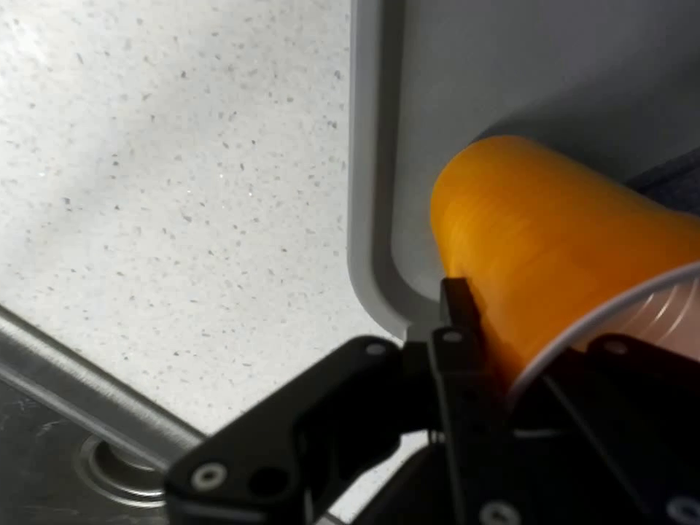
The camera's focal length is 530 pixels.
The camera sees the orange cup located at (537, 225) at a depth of 0.138 metres.
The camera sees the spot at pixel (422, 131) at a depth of 0.222 metres.
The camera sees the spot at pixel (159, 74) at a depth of 0.213 metres.
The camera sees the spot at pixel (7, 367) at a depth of 0.294 metres.
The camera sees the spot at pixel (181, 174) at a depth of 0.236 metres.
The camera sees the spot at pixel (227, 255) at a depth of 0.257 metres.
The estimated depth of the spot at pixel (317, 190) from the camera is 0.239 metres.
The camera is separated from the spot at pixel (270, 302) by 0.271 metres.
